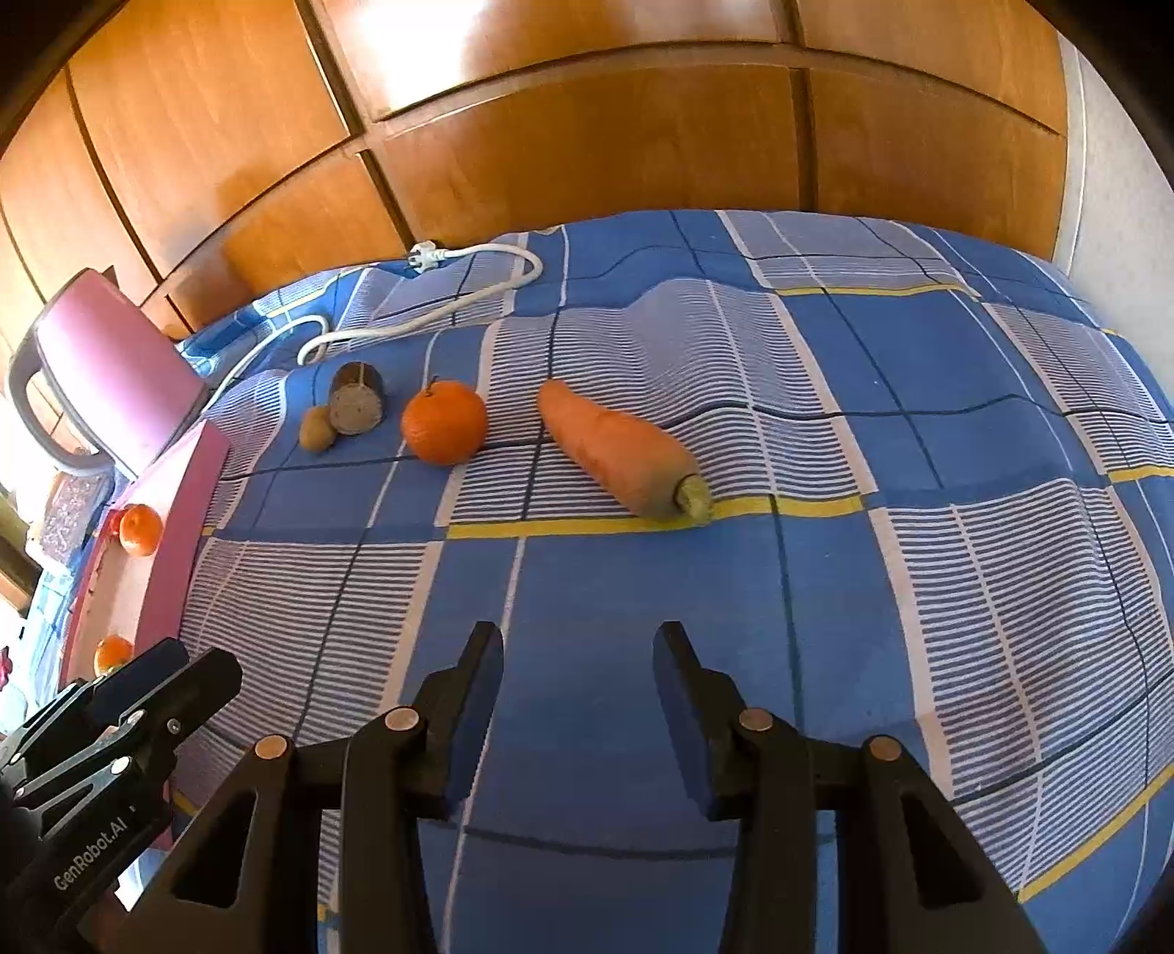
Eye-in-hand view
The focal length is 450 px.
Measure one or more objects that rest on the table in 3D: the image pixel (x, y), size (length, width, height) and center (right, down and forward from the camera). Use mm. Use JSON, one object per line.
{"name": "orange carrot", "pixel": [652, 475], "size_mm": [96, 25, 24], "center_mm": [7, -11, 168]}

